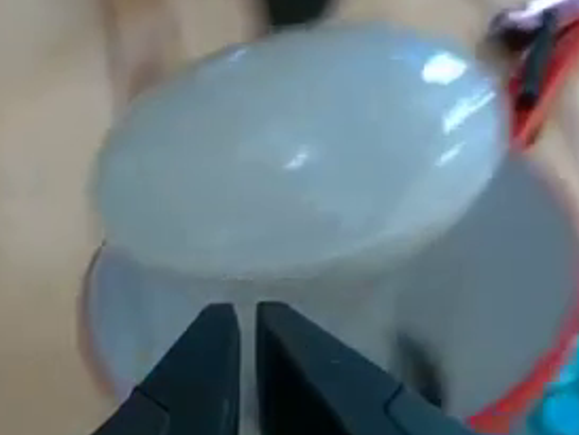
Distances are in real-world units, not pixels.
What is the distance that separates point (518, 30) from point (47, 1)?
289 millimetres

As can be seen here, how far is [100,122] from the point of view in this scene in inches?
14.17

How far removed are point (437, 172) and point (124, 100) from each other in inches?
10.91

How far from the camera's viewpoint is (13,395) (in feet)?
0.878

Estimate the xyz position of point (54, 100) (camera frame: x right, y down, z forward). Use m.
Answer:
(-0.129, -0.064, 0.366)

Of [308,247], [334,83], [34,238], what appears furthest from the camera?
[34,238]

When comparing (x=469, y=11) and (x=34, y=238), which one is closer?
(x=34, y=238)

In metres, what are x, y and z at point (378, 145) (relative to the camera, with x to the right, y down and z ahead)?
(0.016, -0.013, 0.128)

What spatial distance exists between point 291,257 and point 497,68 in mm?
343

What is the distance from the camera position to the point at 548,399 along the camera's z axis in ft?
0.889

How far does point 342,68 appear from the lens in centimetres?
14.0

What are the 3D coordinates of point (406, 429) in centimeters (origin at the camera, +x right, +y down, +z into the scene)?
(1.1, 2.1, 6.9)

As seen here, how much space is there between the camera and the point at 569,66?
0.428 meters

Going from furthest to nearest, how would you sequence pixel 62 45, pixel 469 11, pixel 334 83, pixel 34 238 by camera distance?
pixel 469 11
pixel 62 45
pixel 34 238
pixel 334 83

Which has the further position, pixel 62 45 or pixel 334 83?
pixel 62 45

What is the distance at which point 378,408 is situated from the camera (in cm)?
7.3

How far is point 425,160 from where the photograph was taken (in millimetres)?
127

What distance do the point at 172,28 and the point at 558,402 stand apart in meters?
0.287

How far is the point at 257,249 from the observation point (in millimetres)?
116

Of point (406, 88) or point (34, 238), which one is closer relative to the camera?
point (406, 88)

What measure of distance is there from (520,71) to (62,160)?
0.265m

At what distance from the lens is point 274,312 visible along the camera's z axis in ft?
0.336
